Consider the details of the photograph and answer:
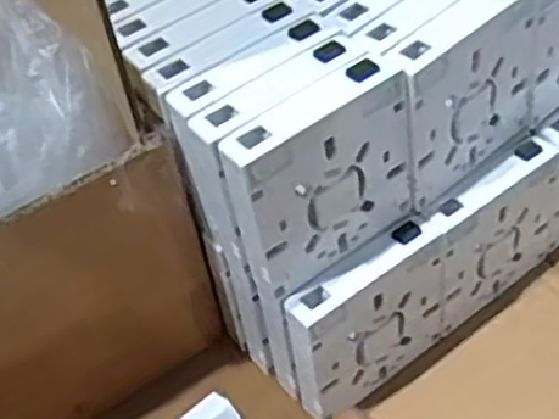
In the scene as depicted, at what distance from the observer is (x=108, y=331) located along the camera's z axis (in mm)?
437

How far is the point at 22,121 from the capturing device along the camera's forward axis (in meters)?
0.374

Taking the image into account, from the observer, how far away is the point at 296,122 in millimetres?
357

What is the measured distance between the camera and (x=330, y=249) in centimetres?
40.6

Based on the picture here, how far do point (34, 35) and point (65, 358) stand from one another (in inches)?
6.19

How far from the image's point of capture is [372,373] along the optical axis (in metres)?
0.447

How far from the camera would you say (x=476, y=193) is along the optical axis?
1.431 ft

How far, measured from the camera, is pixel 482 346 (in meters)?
0.464

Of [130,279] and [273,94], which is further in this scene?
[130,279]

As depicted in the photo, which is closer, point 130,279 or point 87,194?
point 87,194

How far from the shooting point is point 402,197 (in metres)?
0.419

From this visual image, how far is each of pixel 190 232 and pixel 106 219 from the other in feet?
0.182

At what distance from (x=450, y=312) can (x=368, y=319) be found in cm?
6.7

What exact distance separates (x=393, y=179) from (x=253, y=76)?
84 millimetres

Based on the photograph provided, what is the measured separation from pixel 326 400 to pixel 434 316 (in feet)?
0.249

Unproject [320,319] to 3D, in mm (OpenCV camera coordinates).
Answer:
(19, 51, 395)

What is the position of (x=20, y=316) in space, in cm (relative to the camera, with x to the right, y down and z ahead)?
(-12.1, 5.0, 40.4)

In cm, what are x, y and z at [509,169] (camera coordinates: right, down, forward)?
(11.9, -2.0, 44.4)

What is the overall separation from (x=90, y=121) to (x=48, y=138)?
2.1cm

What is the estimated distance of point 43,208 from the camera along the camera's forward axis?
369 mm
